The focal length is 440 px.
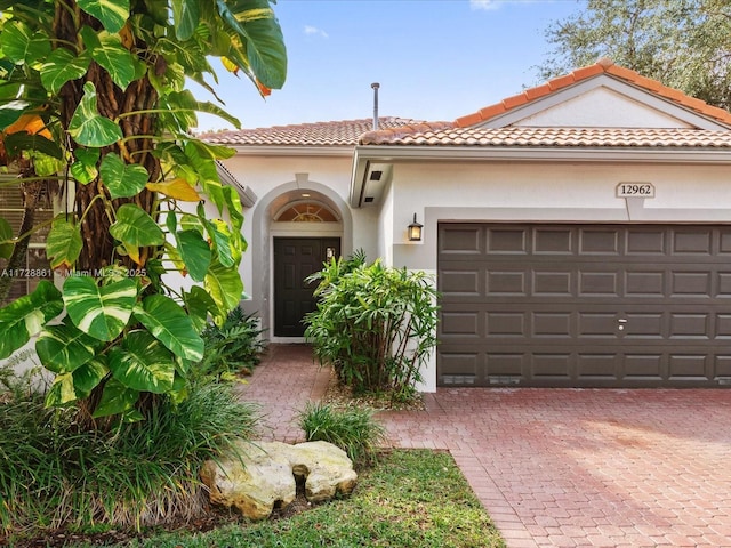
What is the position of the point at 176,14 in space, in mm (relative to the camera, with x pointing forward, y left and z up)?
(2436, 1053, 1448)

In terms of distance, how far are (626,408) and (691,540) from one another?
117 inches

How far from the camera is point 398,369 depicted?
5.80 m

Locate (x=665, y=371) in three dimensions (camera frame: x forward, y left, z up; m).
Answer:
(6.44, -4.42, -1.44)

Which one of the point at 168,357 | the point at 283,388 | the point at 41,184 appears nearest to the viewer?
the point at 168,357

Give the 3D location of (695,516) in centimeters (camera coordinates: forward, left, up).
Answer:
(314, -237, -174)

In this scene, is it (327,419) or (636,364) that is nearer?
(327,419)

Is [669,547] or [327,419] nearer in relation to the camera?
[669,547]

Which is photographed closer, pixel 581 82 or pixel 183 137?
pixel 183 137

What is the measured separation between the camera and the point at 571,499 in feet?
10.9

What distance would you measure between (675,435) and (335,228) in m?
7.67

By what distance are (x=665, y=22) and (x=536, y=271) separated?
12.6 meters

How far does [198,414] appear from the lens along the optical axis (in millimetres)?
3184

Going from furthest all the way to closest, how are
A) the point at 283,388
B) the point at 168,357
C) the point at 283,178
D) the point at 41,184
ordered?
1. the point at 283,178
2. the point at 283,388
3. the point at 41,184
4. the point at 168,357

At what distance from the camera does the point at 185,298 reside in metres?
3.10

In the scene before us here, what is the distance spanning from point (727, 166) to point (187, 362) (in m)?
7.48

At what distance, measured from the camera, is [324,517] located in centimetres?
293

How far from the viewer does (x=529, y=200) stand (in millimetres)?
6289

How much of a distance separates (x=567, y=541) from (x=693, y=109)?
7630 mm

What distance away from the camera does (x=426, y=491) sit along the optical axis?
3342 mm

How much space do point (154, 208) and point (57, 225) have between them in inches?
23.5

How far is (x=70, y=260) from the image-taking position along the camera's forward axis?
2.76 m

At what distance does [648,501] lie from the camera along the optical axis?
3322 millimetres
